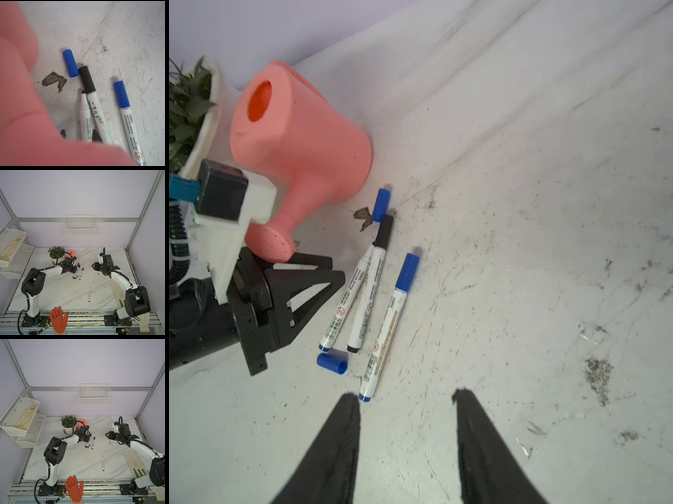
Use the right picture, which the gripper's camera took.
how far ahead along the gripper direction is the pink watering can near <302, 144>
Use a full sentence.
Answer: Along where the gripper points, the separation between its tips and the pink watering can near <302, 144> is 21.6 cm.
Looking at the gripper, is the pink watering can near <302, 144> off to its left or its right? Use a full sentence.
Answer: To reach the pink watering can near <302, 144>, the hand has to go left.
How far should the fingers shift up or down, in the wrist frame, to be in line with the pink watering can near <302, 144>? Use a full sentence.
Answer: In tool coordinates, the vertical delta from the gripper's pointing axis to the pink watering can near <302, 144> is 4.7 cm up.
